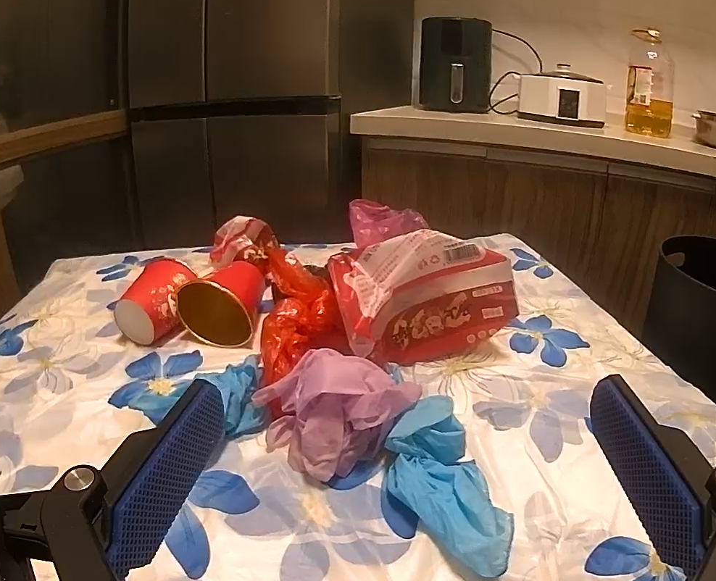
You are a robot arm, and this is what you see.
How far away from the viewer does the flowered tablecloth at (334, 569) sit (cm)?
approximately 21.7 cm
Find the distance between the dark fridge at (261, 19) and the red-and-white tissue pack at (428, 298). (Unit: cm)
approximately 89.1 cm
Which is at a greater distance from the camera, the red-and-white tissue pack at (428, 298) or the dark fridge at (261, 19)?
the dark fridge
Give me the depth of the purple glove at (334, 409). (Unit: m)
approximately 0.277 m
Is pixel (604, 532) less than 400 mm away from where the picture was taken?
yes
